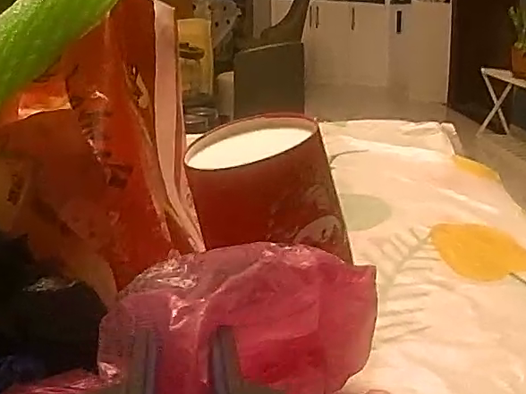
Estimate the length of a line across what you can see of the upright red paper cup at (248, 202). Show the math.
True span ≈ 5.0 cm
Edge pixels: (198, 216), (333, 180)
Apparent span = √((333 − 198)² + (216 − 180)²) = 140 px
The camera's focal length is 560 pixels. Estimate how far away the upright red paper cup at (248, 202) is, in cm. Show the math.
Depth = focal length × true span ÷ apparent span = 560 × 5.0 ÷ 140 = 20.0 cm
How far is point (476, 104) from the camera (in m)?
3.547
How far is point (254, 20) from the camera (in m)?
4.804
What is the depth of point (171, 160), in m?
0.235
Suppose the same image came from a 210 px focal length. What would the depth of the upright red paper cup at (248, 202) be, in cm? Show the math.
Depth = focal length × true span ÷ apparent span = 210 × 5.0 ÷ 140 = 7.5 cm
